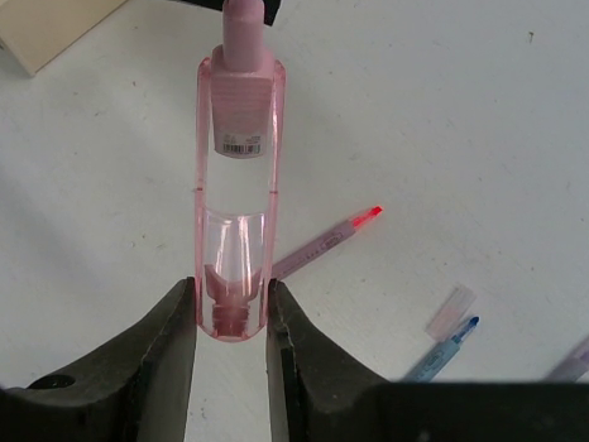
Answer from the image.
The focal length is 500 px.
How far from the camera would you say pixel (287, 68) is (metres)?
0.377 m
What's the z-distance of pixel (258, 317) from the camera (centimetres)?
14.0 cm
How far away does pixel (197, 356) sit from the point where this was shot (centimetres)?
31.5 cm
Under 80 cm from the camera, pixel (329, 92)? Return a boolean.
true
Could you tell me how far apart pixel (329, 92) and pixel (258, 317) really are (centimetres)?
26.8 cm
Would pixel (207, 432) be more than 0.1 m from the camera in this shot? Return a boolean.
true
